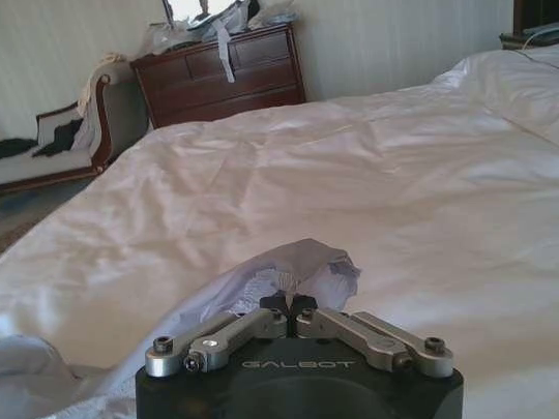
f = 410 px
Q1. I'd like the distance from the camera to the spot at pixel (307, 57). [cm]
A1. 324.4

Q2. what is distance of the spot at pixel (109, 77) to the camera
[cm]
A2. 266.3

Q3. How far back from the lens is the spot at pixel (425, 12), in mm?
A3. 3058

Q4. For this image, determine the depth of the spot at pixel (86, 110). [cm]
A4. 279.5

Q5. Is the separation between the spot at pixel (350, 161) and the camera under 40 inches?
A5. Yes

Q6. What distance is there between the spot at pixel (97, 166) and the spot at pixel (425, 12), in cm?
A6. 269.4

